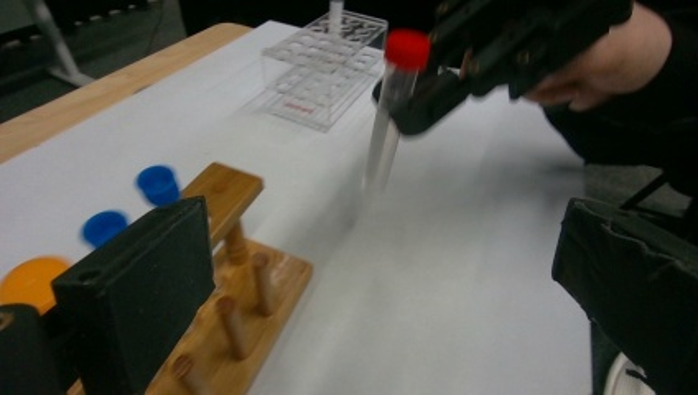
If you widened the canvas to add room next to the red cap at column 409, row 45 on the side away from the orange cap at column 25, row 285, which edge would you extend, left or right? Right
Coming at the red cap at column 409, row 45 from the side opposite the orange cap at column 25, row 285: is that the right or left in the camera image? Right
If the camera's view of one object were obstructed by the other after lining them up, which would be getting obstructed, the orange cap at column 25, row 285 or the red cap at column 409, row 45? The red cap
